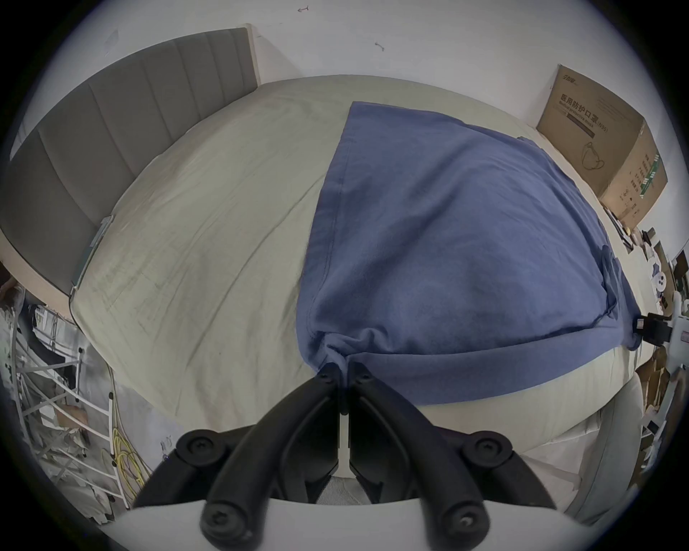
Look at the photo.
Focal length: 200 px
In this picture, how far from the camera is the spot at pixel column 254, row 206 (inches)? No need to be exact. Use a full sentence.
Measured from the camera, the spot at pixel column 254, row 206 is 7 inches away.

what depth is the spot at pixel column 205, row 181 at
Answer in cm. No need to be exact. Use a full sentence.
From the lens, the spot at pixel column 205, row 181 is about 22 centimetres away.

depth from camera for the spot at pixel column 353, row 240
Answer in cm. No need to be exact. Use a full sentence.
The spot at pixel column 353, row 240 lies at roughly 16 centimetres from the camera.

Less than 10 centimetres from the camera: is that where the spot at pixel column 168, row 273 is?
no

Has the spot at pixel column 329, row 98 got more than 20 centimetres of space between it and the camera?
yes

